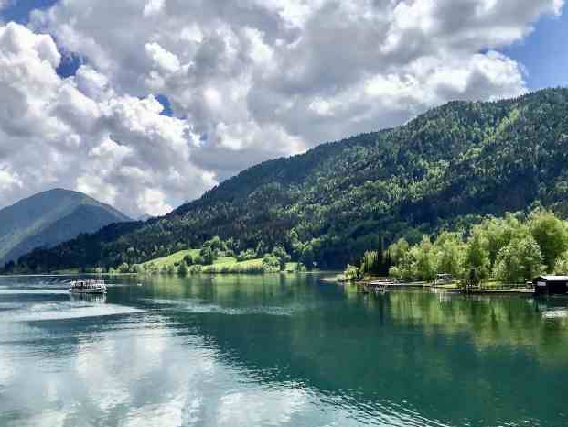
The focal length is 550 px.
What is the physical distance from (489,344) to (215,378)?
38.3 meters

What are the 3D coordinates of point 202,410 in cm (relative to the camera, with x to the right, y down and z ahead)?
(-671, 1628, 4496)

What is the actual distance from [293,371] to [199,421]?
20.2m

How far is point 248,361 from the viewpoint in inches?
2647

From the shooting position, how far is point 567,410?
41221mm

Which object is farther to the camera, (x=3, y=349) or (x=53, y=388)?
(x=3, y=349)

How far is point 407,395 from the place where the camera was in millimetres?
47881

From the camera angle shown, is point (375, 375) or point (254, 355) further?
point (254, 355)

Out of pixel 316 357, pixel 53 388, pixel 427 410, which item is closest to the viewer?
pixel 427 410

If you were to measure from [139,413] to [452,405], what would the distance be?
25406 millimetres

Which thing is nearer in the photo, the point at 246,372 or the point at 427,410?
the point at 427,410

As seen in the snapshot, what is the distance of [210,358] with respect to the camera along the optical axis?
69.0 metres

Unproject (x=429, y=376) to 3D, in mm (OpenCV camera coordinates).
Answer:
(14809, 16632, 55228)

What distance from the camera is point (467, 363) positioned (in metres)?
61.1

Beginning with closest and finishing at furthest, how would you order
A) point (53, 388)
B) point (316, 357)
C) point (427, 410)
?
point (427, 410), point (53, 388), point (316, 357)

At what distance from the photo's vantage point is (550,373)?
54.0 metres

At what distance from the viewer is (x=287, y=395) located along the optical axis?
1945 inches

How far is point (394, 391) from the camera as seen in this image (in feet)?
162

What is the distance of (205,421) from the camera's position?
136 feet

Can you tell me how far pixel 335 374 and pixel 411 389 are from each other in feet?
34.5

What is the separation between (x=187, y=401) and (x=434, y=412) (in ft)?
68.9

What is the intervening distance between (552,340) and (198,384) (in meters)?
48.8

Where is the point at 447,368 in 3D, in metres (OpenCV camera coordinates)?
(17.65, 16.82, 58.48)
